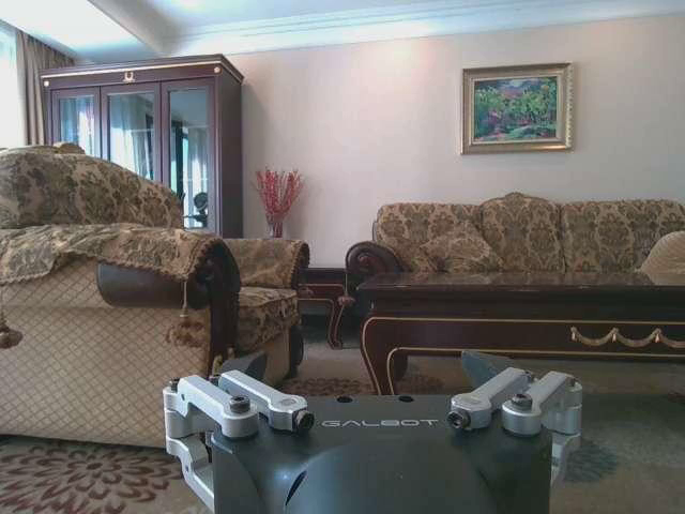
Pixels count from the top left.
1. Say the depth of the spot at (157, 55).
Depth: 11.8 ft.
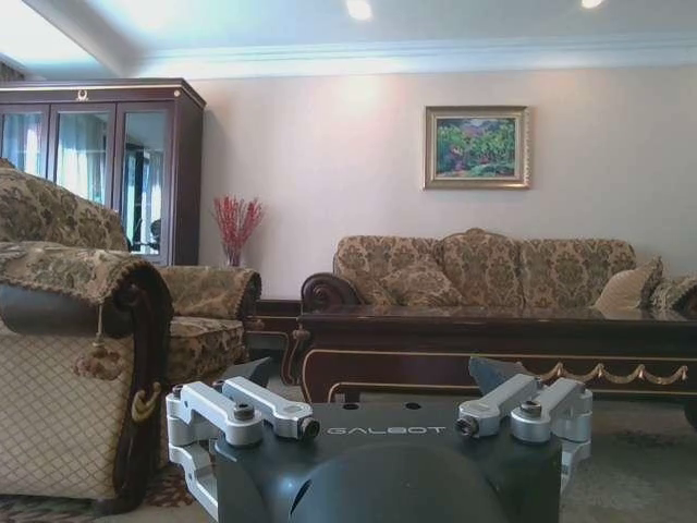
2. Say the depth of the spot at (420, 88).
Depth: 11.1 ft.
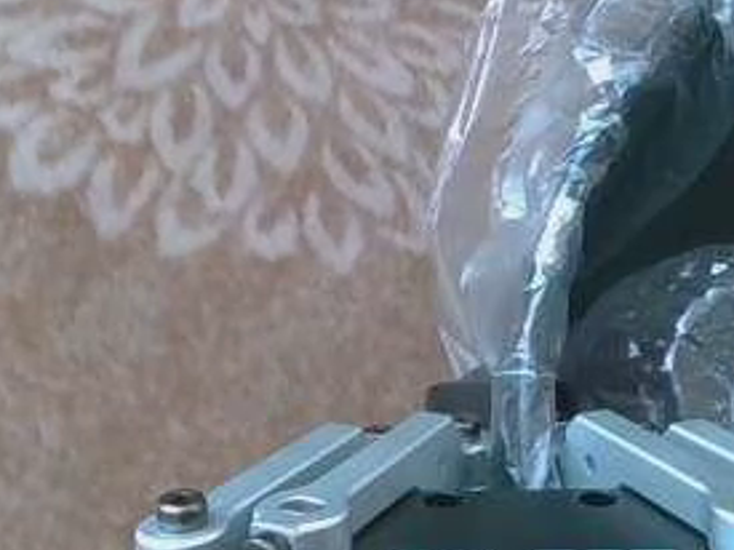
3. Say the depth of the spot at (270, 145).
Depth: 2.1 ft.
